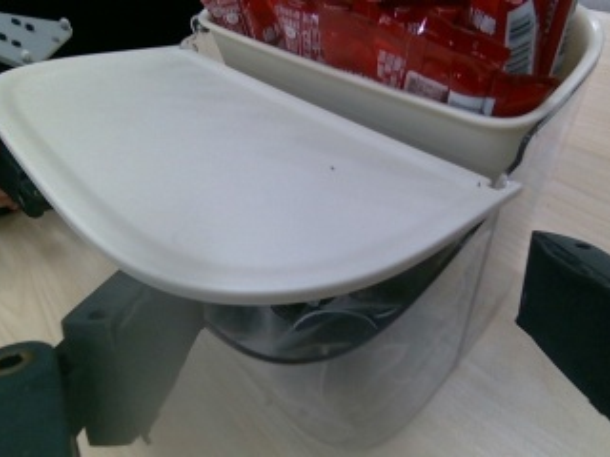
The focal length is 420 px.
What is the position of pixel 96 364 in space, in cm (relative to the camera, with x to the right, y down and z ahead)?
(-3.3, 2.2, 6.7)

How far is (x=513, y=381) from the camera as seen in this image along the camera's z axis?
188 mm

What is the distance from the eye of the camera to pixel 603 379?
73 mm

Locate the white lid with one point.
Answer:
[227,179]

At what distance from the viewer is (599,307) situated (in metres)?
0.072

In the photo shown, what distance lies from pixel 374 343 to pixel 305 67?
95 millimetres

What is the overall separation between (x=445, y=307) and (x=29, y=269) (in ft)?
0.972

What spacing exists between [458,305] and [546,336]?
0.051 m

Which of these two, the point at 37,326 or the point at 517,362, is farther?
the point at 37,326

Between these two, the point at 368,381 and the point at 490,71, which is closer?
the point at 490,71

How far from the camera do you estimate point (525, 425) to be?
176mm

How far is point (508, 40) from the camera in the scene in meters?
0.112

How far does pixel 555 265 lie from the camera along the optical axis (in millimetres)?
81

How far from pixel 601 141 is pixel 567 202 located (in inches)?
2.58

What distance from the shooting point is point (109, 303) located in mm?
70

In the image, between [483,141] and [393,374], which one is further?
[393,374]

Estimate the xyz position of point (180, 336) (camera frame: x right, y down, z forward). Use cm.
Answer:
(-2.6, 2.2, 8.7)

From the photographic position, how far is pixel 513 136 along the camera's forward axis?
0.336 feet
